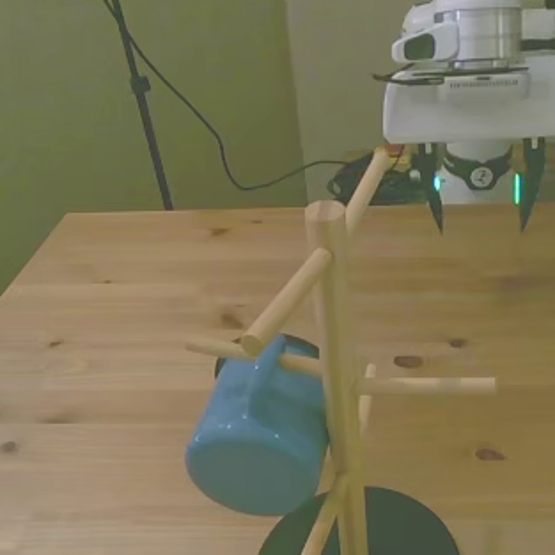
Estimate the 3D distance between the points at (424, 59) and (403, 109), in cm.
5.4
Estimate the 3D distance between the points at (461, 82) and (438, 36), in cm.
5.3
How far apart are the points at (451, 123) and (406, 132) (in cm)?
4.5
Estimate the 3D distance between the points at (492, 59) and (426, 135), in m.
0.10
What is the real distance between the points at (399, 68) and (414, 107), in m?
0.04
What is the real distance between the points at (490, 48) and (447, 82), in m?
0.06
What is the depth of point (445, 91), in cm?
69.4
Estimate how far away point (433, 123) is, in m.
0.70
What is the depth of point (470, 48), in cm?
65.6
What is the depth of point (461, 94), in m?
0.69
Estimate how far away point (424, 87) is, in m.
0.69
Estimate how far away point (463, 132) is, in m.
0.70
